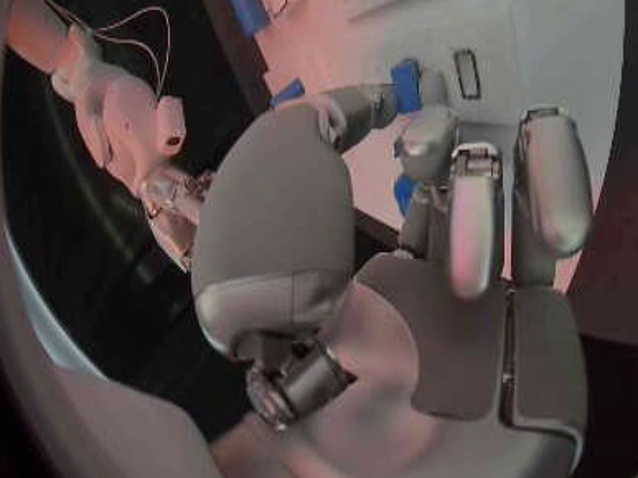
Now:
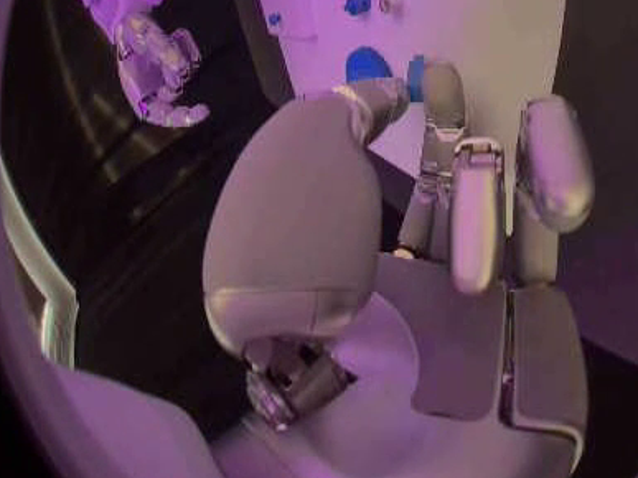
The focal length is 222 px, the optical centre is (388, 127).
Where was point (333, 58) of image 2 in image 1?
[377, 177]
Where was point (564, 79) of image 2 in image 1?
[604, 195]
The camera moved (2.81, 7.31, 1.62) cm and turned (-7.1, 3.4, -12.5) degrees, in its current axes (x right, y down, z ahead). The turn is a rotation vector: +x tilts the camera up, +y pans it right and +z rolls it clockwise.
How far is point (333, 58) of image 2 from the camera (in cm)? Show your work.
Match in image 1: (377, 177)
Lens distortion: too large to triangulate
Depth ≈ 24.5 cm
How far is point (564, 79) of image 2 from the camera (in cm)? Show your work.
Match in image 1: (604, 195)
Lens distortion: too large to triangulate
Depth ≈ 9.9 cm
